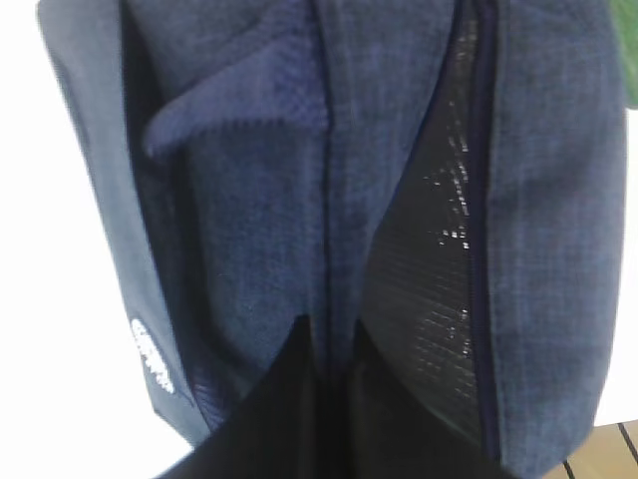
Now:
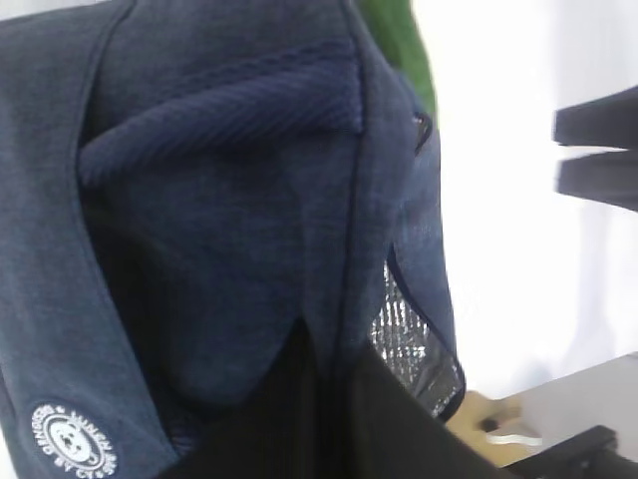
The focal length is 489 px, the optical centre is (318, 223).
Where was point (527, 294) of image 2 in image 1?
out of view
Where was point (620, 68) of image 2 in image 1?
out of view
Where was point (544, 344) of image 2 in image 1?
out of view
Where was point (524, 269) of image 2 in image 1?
out of view
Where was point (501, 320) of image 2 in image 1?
out of view
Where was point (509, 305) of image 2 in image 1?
out of view
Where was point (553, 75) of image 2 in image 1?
out of view
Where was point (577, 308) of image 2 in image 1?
out of view
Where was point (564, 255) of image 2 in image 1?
out of view
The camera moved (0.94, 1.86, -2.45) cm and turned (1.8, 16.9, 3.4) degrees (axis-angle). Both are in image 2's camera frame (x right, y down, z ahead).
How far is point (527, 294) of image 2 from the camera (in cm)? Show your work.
Match in image 1: out of view, so can't triangulate
Depth by eye ≈ 53.2 cm
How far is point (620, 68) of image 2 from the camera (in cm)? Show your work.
Match in image 1: out of view, so can't triangulate
Depth by eye ≈ 56.5 cm
